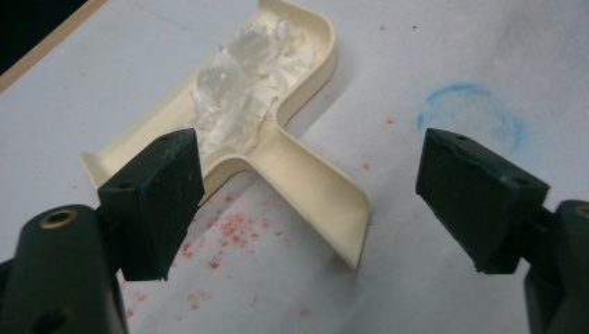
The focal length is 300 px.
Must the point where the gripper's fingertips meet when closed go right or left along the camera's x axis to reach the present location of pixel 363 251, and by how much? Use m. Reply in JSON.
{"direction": "right", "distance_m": 0.027}

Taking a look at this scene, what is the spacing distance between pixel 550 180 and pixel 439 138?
7.5 centimetres

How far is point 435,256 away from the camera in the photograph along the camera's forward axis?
12.8cm

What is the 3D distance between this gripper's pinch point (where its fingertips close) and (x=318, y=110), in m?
0.080

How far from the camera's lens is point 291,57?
202 mm

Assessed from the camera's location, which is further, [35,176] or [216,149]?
[35,176]

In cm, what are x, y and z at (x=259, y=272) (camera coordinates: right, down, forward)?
(-1.7, 5.1, 14.8)

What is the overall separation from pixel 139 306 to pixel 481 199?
16.7cm

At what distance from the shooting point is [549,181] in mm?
127

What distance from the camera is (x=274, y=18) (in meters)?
0.233

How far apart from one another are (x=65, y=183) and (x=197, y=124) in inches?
4.77

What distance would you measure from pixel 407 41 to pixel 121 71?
0.238 m

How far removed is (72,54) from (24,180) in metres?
0.145

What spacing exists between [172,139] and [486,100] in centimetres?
14.9

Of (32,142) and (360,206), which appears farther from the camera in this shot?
(32,142)

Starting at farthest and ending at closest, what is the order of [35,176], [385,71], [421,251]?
[35,176] → [385,71] → [421,251]

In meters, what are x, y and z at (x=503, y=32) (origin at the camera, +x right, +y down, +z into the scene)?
(0.116, -0.075, 0.166)

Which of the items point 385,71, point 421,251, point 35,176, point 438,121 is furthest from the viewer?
point 35,176

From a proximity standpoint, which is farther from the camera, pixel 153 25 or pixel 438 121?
pixel 153 25

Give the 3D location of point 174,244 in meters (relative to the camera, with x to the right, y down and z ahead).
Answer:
(-0.034, 0.022, 0.085)

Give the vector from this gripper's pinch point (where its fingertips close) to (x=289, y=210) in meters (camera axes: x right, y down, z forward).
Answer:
(-0.007, 0.027, 0.050)

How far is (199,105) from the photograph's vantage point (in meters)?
0.185

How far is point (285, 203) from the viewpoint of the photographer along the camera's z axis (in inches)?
6.30

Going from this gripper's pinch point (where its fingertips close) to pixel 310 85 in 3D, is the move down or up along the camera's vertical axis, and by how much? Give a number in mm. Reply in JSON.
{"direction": "up", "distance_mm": 44}

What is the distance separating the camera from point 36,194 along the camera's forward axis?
226 millimetres

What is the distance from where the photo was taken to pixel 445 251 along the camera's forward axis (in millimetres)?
128

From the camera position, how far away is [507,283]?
116mm
